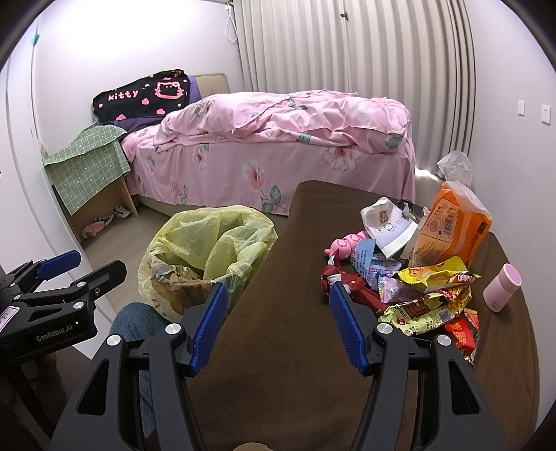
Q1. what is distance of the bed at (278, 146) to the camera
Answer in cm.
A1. The distance between the lens and the bed at (278, 146) is 61.5 centimeters.

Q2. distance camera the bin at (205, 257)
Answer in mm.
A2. The bin at (205, 257) lies at roughly 395 millimeters from the camera.

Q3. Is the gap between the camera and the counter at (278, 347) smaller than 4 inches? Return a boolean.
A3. False

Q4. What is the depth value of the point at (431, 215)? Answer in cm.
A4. Along the camera's viewing axis, the point at (431, 215) is 21.1 centimeters out.

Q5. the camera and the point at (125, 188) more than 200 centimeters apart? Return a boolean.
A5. False

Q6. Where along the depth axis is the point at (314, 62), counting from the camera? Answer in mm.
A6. The estimated depth of the point at (314, 62) from the camera is 1769 millimeters.

